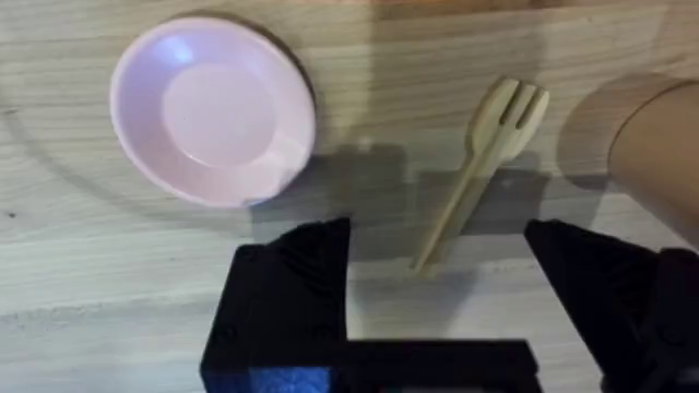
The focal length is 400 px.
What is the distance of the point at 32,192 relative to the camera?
18.3cm

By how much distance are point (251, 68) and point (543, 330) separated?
0.24 m

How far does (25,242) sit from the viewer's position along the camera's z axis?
0.647ft

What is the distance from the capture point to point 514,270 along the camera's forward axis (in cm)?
23.3

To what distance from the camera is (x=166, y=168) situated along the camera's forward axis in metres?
0.17

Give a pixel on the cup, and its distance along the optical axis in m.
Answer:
(661, 137), 0.168 m

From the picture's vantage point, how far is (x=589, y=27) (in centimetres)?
16.2

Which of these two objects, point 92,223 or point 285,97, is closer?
point 285,97

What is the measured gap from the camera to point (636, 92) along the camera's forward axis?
178 millimetres

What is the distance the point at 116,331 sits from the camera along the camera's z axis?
0.24 meters

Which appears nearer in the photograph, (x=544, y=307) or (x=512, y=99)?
(x=512, y=99)

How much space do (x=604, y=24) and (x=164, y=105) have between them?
18.1 centimetres

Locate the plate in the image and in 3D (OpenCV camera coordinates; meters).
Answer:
[213,109], at (-0.055, -0.037, 0.163)

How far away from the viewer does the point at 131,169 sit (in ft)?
0.59

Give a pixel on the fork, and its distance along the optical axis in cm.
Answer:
[481, 164], 19.1 cm

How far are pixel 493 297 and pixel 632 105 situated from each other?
0.13 m

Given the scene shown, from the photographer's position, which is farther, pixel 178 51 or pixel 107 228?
pixel 107 228

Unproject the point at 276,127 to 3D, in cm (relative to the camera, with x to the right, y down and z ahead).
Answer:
(-2.9, -3.1, 16.8)

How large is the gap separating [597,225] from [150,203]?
0.768ft

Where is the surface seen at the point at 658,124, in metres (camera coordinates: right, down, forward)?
(0.135, -0.033, 0.172)
